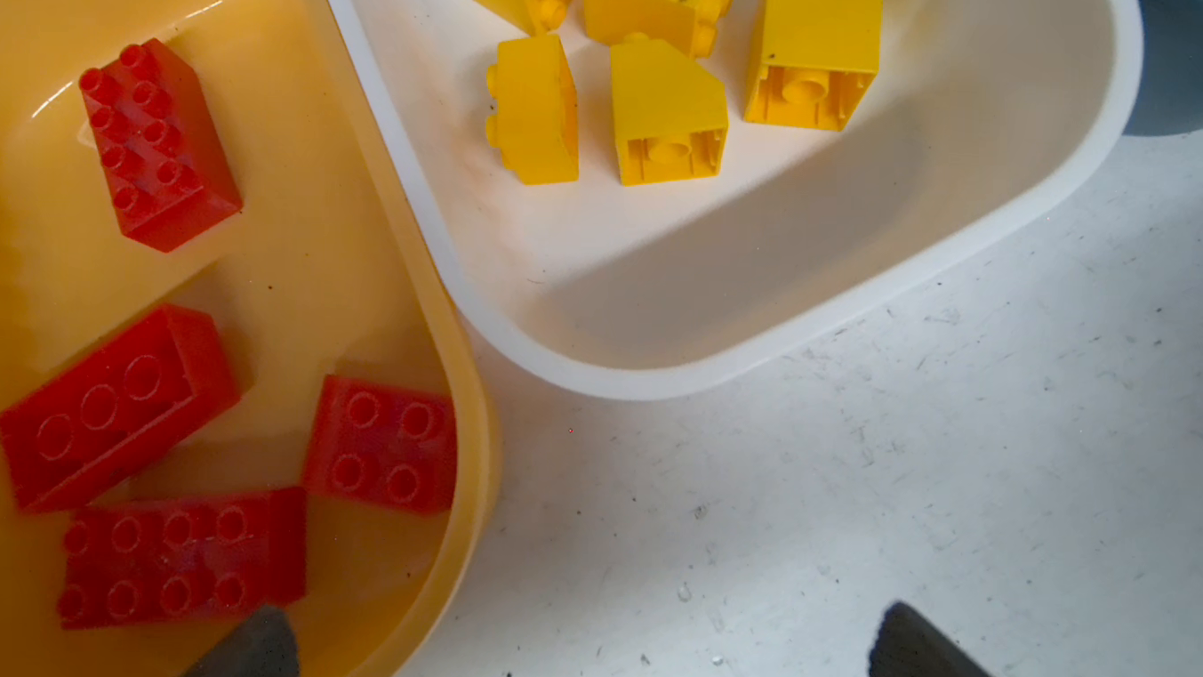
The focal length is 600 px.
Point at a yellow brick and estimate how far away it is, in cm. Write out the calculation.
Location: (821, 22)
Endpoints: (754, 26), (879, 42)
Size in the image = √((879 - 754)² + (42 - 26)²) = 126 px
Actual size ≈ 3.4 cm
Distance = focal length × actual size / size in the image = 600 × 3.4 / 126 = 16.2 cm
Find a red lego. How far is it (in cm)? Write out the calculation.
Location: (115, 411)
Endpoints: (81, 360), (148, 464)
Size in the image = √((148 - 81)² + (464 - 360)²) = 124 px
Actual size ≈ 3.6 cm
Distance = focal length × actual size / size in the image = 600 × 3.6 / 124 = 17.4 cm
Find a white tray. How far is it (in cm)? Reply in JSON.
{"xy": [637, 293], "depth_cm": 19.0}
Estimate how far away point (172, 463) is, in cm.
19.6
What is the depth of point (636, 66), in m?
0.17
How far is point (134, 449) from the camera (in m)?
0.18
